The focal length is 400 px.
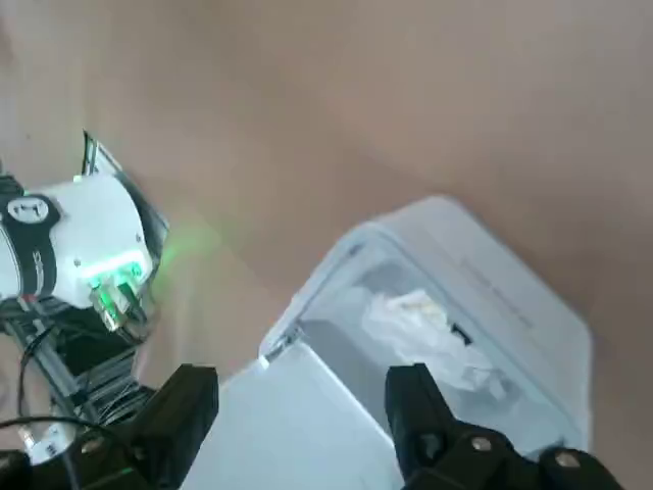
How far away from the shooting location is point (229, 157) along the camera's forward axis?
1.321ft

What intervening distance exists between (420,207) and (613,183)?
0.111m

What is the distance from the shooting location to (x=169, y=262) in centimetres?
52.6

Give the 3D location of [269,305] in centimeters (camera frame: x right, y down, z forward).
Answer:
(-6.5, 6.2, 43.2)

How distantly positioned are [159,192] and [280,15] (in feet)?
0.887

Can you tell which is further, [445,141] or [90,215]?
[90,215]

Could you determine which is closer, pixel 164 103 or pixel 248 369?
pixel 248 369

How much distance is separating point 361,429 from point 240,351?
264 millimetres

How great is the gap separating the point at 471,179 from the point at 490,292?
0.096m

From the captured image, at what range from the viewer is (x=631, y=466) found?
0.265 metres

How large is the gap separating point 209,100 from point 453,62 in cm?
24.7

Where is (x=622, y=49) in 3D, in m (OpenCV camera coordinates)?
(0.156, -0.106, 0.208)

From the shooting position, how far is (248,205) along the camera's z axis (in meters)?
0.407

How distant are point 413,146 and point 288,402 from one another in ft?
0.650

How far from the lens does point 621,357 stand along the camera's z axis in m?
0.249

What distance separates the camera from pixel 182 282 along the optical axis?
521 mm

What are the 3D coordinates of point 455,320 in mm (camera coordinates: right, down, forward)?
(59, 33, 184)

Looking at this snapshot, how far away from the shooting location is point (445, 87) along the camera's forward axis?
0.264 metres

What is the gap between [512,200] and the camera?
0.261 m

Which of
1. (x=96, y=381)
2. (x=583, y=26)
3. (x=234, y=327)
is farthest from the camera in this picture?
(x=96, y=381)

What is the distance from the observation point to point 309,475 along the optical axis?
23.4 centimetres

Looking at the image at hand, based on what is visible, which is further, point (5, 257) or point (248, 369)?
point (5, 257)

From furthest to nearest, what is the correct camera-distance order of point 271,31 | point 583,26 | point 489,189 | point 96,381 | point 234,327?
1. point 96,381
2. point 234,327
3. point 271,31
4. point 489,189
5. point 583,26
